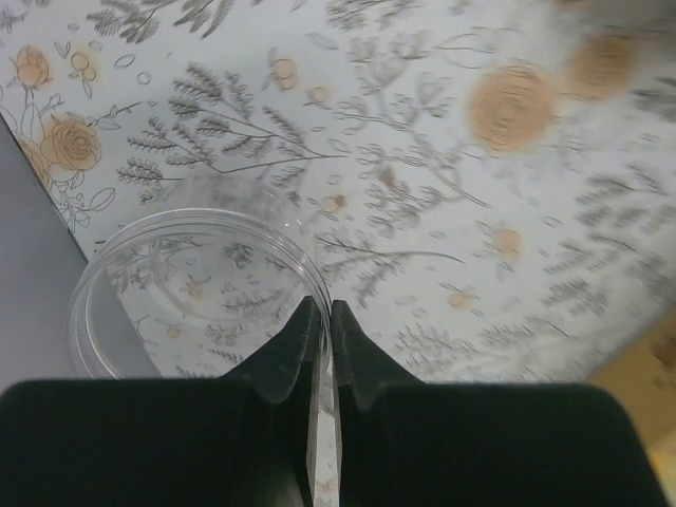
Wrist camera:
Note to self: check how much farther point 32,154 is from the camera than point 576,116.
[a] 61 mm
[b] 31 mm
b
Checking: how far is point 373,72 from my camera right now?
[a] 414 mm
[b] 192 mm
b
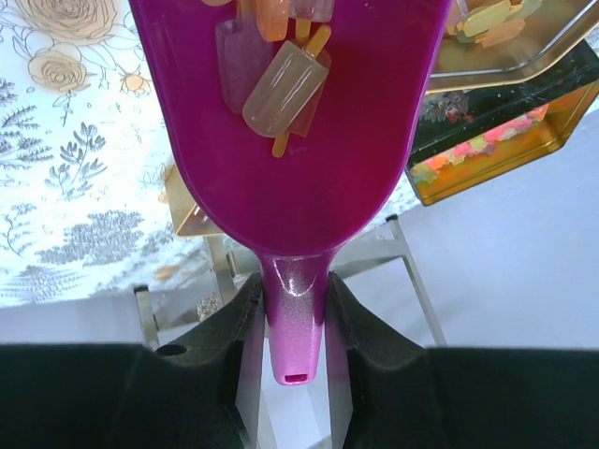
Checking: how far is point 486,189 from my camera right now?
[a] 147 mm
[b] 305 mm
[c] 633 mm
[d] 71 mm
c
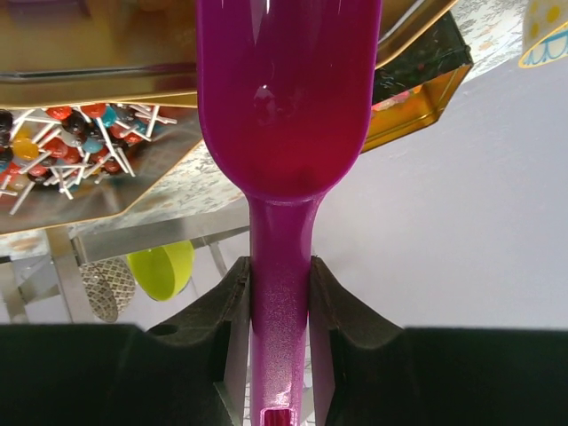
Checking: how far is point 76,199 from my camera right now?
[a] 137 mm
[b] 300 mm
b
